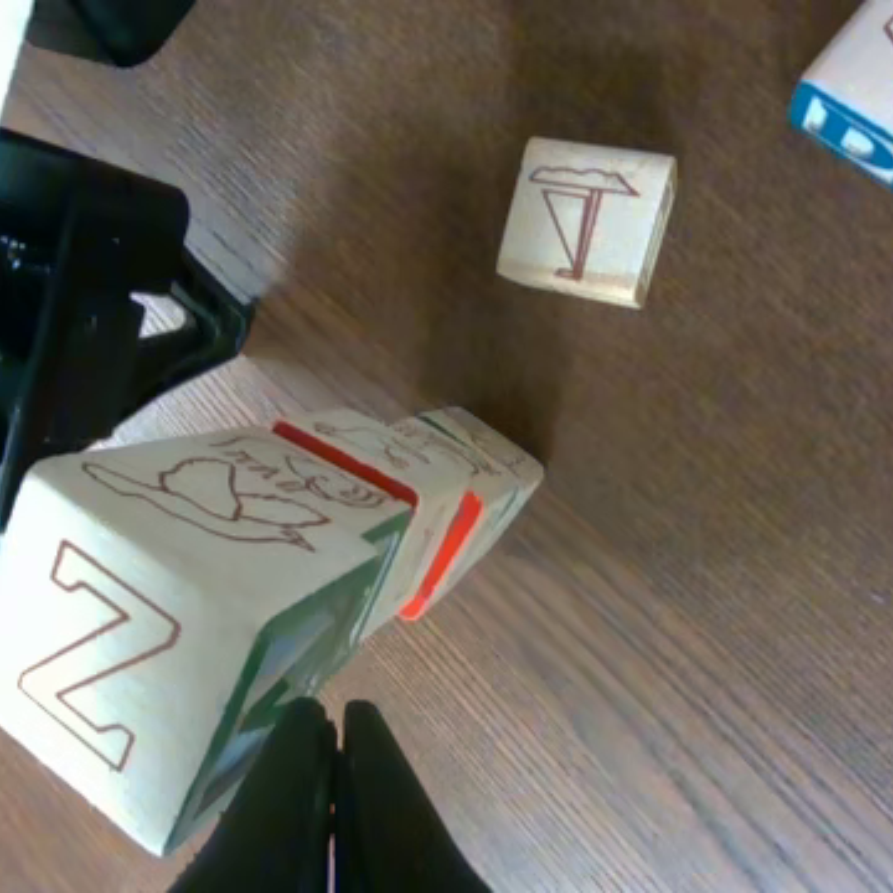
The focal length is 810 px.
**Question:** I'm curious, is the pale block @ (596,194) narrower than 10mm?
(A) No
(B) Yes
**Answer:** A

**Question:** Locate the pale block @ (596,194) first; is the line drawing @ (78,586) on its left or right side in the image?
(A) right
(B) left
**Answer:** B

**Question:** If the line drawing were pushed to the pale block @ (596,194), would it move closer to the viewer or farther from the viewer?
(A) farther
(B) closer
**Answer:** A

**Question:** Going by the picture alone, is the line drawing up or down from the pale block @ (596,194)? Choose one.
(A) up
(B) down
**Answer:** B

